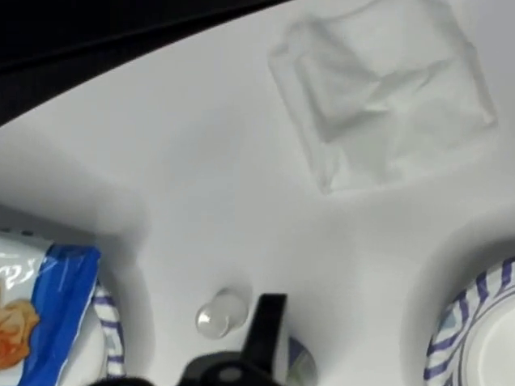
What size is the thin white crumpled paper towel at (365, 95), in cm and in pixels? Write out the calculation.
Actual size ≈ 11.6 cm
Endpoints: (291, 120), (477, 58)
Size in pixels = √((477 − 291)² + (120 − 58)²) = 196 px
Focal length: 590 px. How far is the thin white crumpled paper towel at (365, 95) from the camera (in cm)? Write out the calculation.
Distance = focal length × actual size / size in pixels = 590 × 11.6 / 196 = 34.9 cm
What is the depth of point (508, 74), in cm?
34.8
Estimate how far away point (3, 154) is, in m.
0.390
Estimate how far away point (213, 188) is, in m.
0.374
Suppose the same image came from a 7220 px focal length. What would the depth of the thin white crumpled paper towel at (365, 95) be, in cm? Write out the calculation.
Distance = focal length × actual size / size in pixels = 7220 × 11.6 / 196 = 427.3 cm
